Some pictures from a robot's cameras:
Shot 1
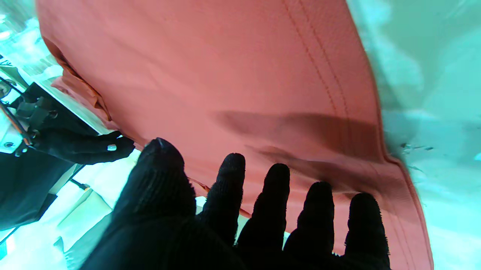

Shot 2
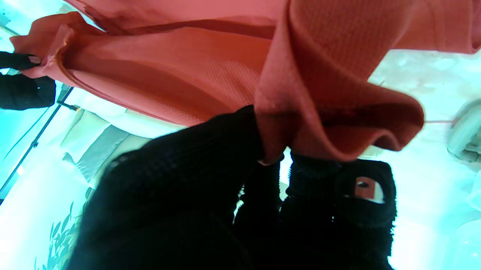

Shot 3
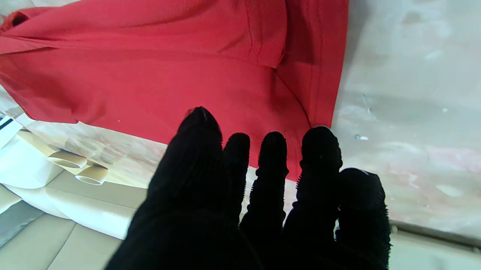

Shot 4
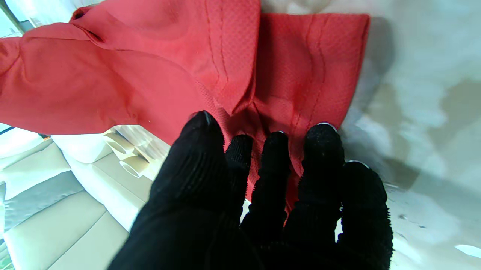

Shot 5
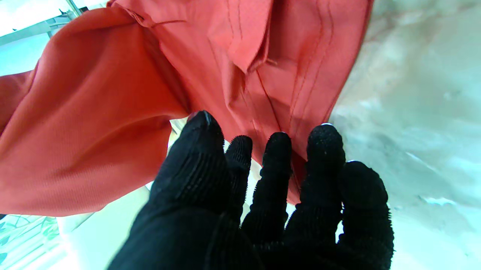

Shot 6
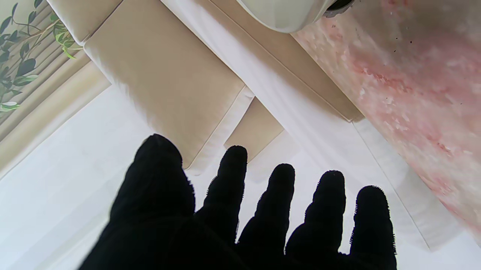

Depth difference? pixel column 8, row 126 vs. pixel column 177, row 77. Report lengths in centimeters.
12.1 cm
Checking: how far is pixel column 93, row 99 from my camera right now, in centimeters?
59.4 cm
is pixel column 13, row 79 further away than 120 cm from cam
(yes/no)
No
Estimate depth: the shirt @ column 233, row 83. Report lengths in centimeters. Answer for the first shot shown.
12.6 cm
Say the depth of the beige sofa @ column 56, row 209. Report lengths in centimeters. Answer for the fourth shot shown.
62.3 cm
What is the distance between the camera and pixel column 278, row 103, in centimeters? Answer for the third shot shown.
16.7 cm
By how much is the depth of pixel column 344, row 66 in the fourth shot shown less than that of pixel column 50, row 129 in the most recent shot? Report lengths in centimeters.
50.9 cm
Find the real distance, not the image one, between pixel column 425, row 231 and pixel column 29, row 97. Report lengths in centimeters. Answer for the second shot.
68.8 cm
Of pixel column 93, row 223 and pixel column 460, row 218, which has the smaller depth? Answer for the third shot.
Pixel column 460, row 218
